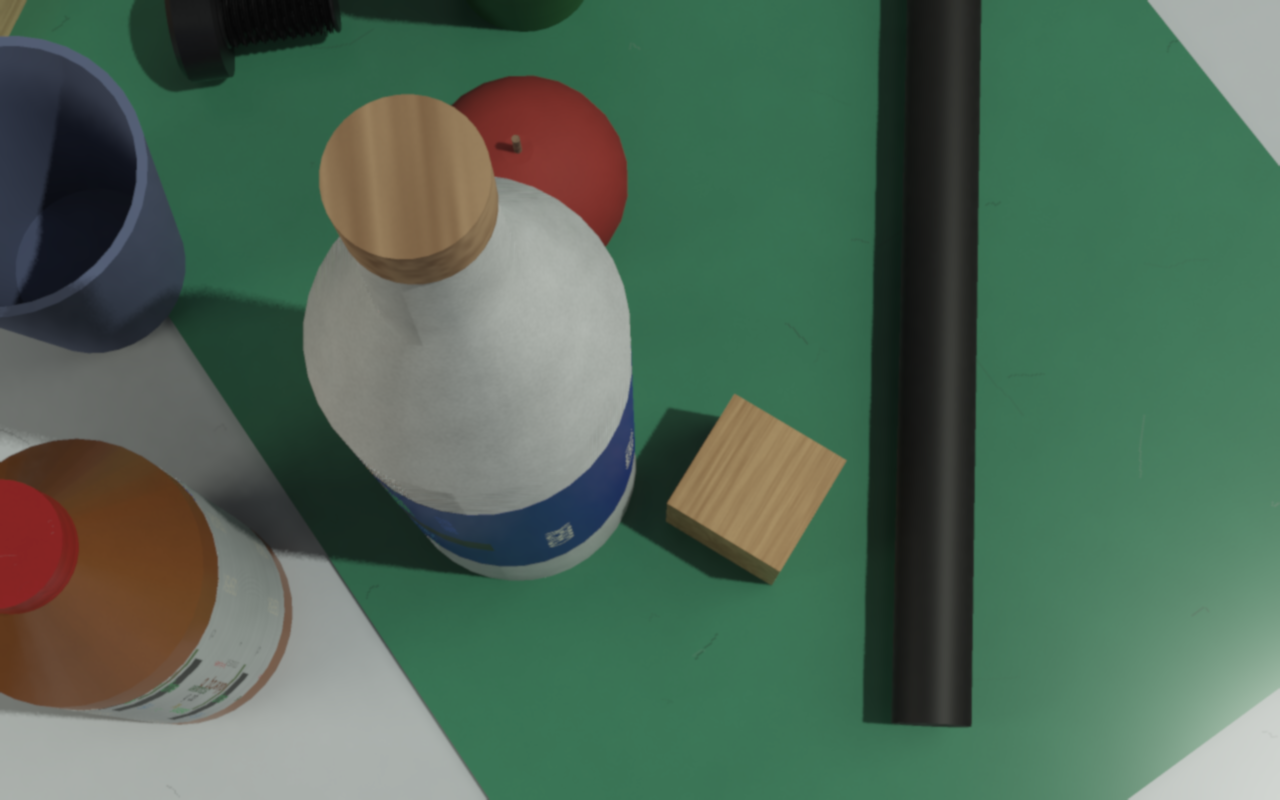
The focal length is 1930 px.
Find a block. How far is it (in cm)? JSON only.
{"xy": [753, 489], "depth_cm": 58.9}
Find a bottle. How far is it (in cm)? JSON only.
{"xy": [471, 344], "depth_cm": 39.6}
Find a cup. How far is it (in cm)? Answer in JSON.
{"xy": [79, 206], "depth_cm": 64.5}
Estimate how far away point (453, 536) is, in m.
0.529
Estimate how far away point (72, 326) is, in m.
0.577
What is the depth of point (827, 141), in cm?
65.3
